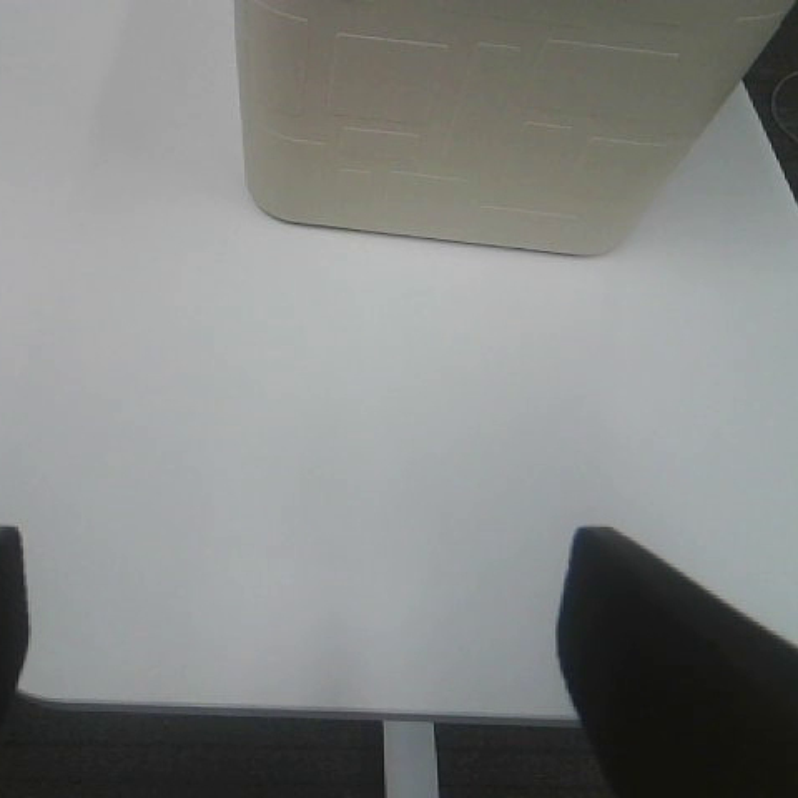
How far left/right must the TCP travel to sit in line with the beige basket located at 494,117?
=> right 3.8 inches
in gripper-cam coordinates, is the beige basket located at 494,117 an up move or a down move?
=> up
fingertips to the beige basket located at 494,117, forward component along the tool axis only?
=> 11.6 inches
